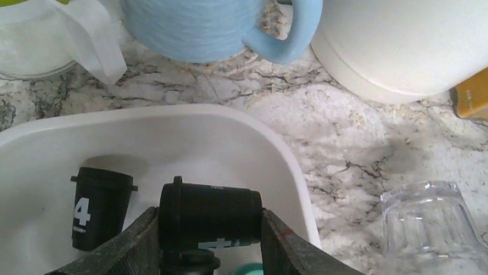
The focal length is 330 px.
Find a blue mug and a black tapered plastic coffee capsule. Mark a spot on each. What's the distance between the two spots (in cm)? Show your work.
Blue mug: at (195, 17), depth ≈ 18.7 cm
Black tapered plastic coffee capsule: at (185, 270), depth ≈ 17.0 cm
Offset across the image ≈ 13.8 cm
Depth offset = 18.7 - 17.0 = 1.7 cm
Straight-line distance = √(offset across the image² + depth offset²) = √(13.8² + 1.7²) = 13.9 cm
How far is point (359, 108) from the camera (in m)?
0.257
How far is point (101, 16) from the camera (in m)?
0.161
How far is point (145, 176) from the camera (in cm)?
20.6
